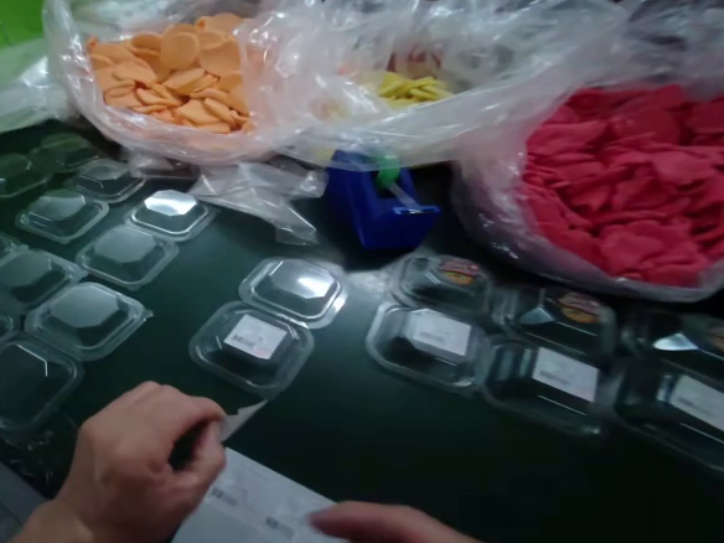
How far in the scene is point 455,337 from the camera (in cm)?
37.8

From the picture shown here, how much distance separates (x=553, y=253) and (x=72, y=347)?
1.460 ft

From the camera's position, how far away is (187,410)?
19.3 centimetres

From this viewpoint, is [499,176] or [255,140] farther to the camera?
[499,176]

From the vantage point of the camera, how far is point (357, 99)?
0.433 m

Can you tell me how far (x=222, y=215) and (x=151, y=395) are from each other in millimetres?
289

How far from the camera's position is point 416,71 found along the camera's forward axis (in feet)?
2.040

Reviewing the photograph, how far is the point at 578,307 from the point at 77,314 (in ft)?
1.384

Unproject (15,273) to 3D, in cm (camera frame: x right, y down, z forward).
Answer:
(-31.4, 0.4, 28.1)

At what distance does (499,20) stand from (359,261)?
13.46 inches

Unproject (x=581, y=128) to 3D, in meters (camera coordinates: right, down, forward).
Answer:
(0.198, -0.191, 0.533)

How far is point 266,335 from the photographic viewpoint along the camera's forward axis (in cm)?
31.4

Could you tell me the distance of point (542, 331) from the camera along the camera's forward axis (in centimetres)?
44.5

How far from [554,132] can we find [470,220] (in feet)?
0.455

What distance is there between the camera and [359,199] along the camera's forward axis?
1.468 feet

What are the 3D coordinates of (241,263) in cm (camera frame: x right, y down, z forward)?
(-12.3, -1.1, 43.2)

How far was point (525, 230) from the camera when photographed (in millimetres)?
471

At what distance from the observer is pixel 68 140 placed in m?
0.403

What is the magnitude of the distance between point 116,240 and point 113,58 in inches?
14.71
